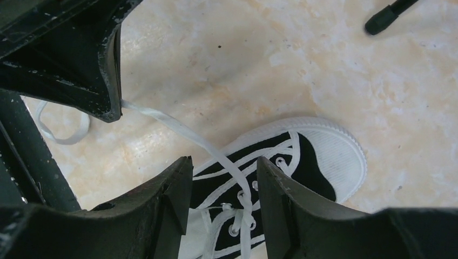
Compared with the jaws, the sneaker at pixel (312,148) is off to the right.
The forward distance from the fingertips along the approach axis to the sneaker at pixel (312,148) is 0.04 m.
